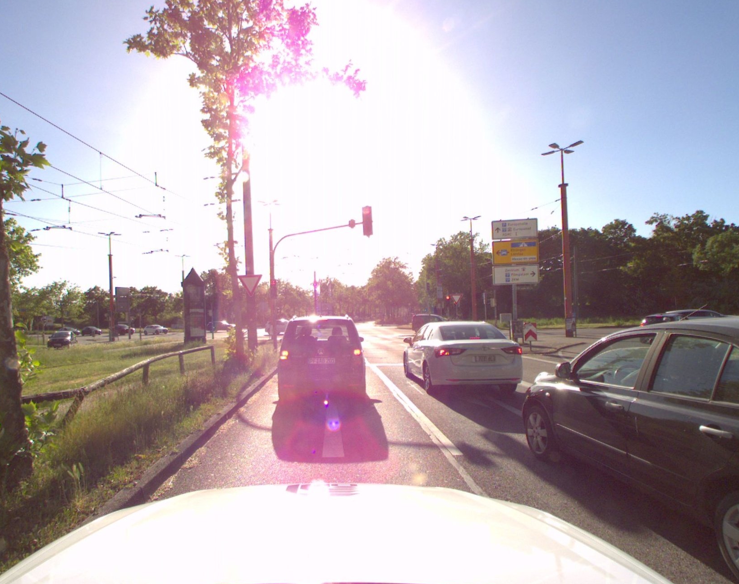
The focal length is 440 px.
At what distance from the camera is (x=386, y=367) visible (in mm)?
13955

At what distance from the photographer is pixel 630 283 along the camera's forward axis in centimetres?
6363

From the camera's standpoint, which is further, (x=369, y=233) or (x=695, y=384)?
(x=369, y=233)

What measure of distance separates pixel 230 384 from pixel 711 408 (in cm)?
751

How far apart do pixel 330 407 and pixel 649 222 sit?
75.8m

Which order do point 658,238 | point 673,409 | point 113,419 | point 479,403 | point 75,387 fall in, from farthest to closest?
point 658,238
point 479,403
point 113,419
point 75,387
point 673,409

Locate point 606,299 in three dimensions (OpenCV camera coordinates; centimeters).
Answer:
(3369, 125, 6845)

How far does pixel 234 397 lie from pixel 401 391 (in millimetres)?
3481

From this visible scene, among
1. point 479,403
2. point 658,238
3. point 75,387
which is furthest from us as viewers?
point 658,238

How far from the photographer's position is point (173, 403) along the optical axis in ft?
21.7

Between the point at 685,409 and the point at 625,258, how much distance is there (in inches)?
2792

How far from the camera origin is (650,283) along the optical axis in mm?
67477

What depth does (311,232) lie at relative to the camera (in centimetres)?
1782

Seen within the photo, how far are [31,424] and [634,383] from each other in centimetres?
510

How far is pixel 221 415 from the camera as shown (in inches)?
241

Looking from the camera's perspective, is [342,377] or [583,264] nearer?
[342,377]

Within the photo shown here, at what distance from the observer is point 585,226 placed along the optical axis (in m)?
69.6

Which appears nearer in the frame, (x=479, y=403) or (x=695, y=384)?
(x=695, y=384)

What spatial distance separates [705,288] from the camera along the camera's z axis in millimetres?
64289

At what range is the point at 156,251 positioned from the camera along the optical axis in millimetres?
21361

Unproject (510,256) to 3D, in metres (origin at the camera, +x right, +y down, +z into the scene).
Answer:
(6.93, -1.69, 23.36)

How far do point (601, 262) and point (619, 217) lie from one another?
1192 centimetres

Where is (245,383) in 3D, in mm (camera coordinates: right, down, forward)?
(-2811, 2019, 9377)
